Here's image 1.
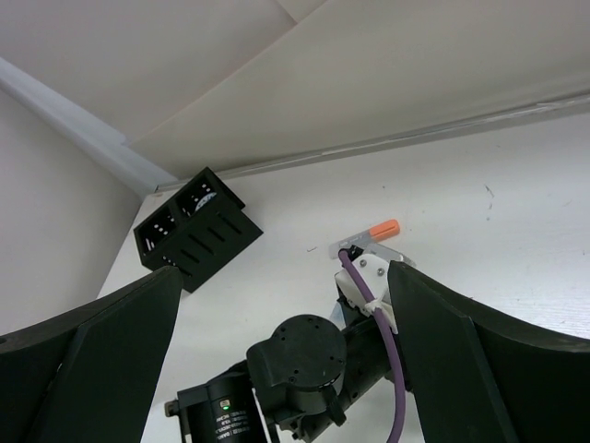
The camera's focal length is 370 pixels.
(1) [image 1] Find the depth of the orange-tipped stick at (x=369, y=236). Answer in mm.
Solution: 579
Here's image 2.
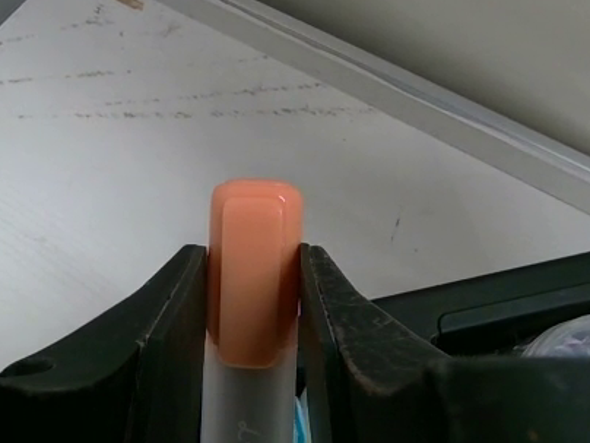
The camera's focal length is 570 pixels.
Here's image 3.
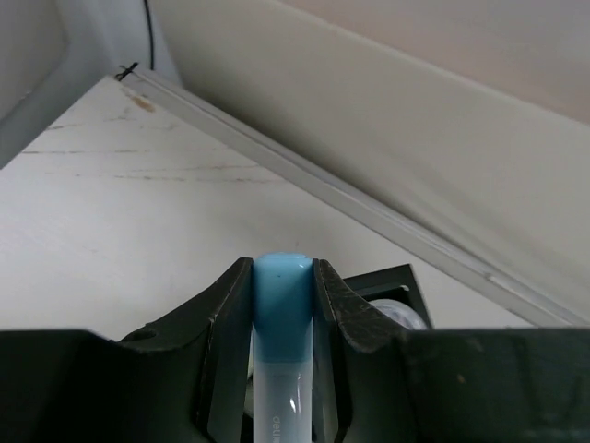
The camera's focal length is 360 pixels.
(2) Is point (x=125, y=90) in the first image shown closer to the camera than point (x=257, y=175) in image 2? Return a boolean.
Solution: False
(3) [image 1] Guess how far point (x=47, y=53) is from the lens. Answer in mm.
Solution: 711
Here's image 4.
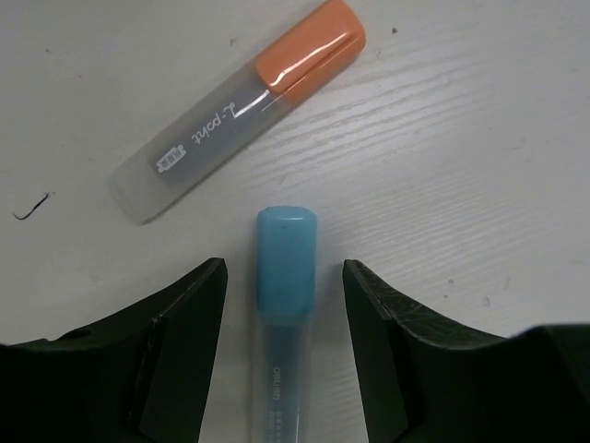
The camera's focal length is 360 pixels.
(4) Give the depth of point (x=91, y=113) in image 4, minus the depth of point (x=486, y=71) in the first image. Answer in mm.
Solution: -406
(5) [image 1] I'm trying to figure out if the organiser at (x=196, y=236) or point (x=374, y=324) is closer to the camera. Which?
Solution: point (x=374, y=324)
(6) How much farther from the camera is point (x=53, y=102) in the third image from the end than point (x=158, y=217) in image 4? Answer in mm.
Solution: 201
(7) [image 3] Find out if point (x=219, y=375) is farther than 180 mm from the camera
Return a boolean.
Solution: False
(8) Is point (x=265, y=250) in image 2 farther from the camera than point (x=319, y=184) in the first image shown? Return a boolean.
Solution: False
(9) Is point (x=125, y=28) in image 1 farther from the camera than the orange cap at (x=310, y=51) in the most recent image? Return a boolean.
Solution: True
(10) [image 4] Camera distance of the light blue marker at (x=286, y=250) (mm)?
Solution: 137
